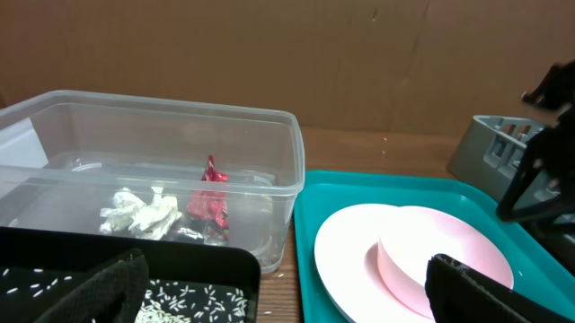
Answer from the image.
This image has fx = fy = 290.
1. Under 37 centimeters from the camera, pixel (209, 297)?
yes
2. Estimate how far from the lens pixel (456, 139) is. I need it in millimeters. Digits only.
667
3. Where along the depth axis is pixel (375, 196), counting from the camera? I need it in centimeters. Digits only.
42.8
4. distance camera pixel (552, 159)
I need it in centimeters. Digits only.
23.0
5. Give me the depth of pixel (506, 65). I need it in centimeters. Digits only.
60.1
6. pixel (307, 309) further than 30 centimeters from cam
no
